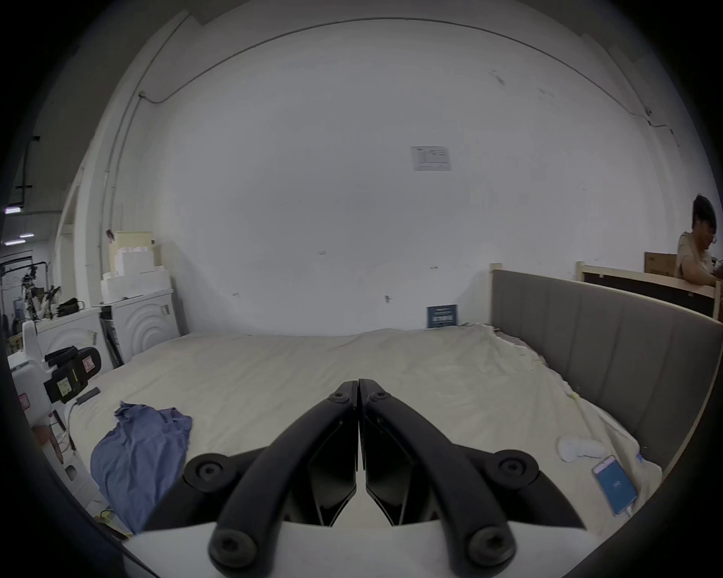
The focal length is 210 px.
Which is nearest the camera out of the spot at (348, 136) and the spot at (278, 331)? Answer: the spot at (348, 136)
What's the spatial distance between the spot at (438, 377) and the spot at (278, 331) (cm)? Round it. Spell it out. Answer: one hundred one centimetres
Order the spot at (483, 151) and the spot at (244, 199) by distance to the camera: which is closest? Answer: the spot at (483, 151)
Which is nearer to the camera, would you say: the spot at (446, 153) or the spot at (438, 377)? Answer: the spot at (438, 377)
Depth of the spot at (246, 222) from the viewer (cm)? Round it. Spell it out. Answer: one hundred twenty centimetres
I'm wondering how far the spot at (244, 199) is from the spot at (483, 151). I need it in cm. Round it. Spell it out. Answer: one hundred fifty-five centimetres
